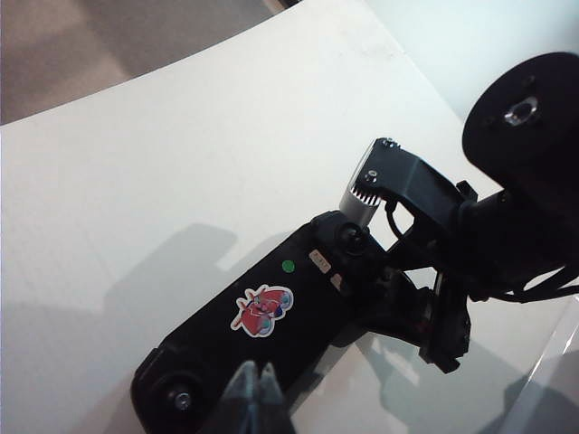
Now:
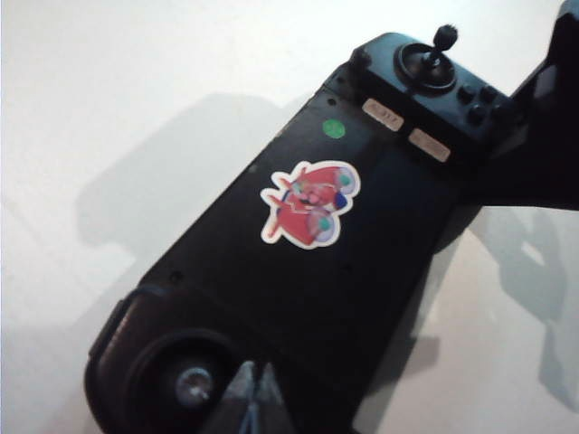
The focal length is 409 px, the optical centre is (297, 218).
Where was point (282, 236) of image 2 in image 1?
[241, 327]
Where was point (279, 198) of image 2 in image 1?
[245, 304]
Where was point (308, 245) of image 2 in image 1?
[254, 335]
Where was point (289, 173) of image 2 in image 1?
[255, 290]
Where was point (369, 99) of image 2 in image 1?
[315, 250]
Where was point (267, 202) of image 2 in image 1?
[238, 305]
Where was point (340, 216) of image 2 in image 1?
[276, 321]
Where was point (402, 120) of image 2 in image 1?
[330, 267]
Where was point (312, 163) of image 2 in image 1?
[270, 286]
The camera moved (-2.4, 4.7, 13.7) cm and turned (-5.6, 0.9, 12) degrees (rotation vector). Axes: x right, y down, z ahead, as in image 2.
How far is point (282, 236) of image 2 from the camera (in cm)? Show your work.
In image 1: (241, 327)
Lens distortion: small
With the camera's turn undone = (241, 327) rotated by (5.6, -0.9, -12) degrees = (255, 295)
Parallax in y = 295 - 236 = 59 px
Pixels from centre = 295 - 218 = 77 px
Depth = (focal length * move down - pixels from centre * move ahead) / parallax = (409 * 4.7 - 77 * 13.7) / 59 = (1922.3 - 1054.9) / 59 = 867.4 / 59 = 14.7 cm
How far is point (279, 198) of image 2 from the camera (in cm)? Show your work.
In image 1: (245, 304)
Lens distortion: small
With the camera's turn undone = (245, 304) rotated by (5.6, -0.9, -12) degrees = (254, 273)
Parallax in y = 273 - 198 = 75 px
Pixels from centre = 273 - 218 = 55 px
Depth = (focal length * move down - pixels from centre * move ahead) / parallax = (409 * 4.7 - 55 * 13.7) / 75 = (1922.3 - 753.5) / 75 = 1168.8 / 75 = 15.6 cm
